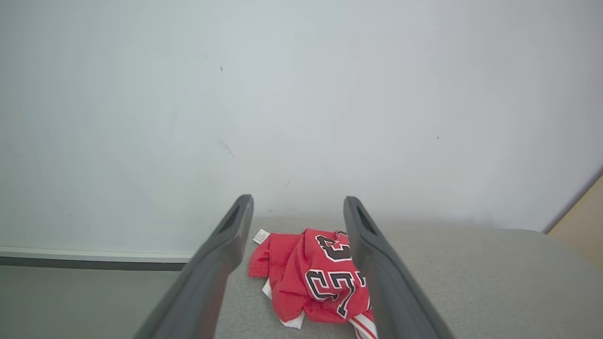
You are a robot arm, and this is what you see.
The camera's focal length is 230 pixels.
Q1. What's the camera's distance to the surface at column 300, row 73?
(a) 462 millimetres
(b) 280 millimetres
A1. (a)

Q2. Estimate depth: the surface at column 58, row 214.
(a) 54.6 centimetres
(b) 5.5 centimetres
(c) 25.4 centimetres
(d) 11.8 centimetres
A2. (a)

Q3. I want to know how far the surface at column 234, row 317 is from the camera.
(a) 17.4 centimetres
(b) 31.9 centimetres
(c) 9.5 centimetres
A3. (b)

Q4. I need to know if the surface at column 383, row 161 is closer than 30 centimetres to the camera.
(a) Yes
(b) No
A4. (b)

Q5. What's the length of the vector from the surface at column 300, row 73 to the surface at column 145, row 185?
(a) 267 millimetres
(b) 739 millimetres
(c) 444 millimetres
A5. (c)

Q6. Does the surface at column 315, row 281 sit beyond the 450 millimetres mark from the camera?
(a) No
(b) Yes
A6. (a)

